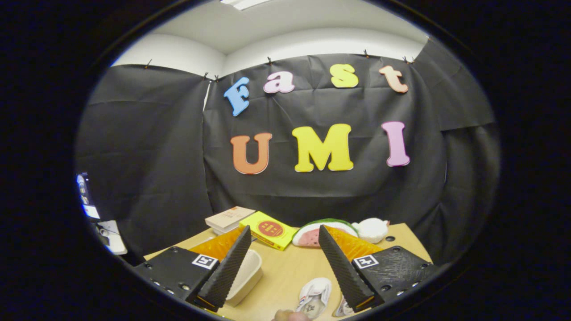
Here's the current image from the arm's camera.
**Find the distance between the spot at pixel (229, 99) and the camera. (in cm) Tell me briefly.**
Its depth is about 103.6 centimetres.

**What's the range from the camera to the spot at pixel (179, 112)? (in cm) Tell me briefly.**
Around 81.9 centimetres.

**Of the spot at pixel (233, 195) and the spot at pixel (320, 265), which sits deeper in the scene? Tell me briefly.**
I think the spot at pixel (233, 195).

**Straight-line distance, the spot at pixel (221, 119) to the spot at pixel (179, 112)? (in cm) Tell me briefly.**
It comes to 38.5 centimetres.

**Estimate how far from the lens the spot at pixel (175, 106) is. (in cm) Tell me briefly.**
Its depth is about 77.1 centimetres.

